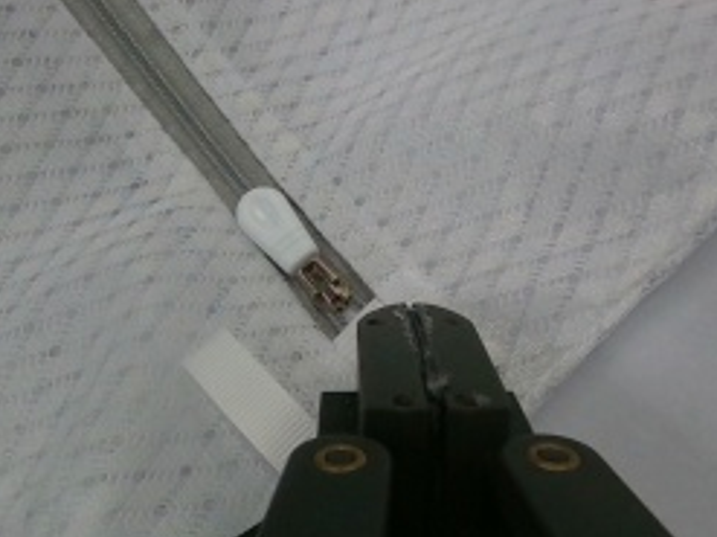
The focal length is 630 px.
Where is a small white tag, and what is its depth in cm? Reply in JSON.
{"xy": [256, 404], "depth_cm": 11.7}
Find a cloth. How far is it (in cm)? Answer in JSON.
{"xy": [512, 140], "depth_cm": 12.9}
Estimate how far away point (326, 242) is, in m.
0.131
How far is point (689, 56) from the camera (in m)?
0.126
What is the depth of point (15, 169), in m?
0.154
